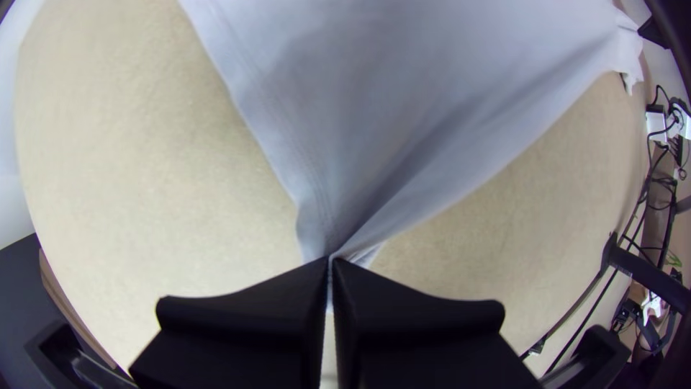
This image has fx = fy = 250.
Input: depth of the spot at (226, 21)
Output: Relative to the camera, the spot at (226, 21) sits at a depth of 10.7 cm.
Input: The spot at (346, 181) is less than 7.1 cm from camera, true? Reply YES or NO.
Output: NO.
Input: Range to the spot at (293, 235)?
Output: In this image, the depth of the spot at (293, 235) is roughly 13.4 cm.
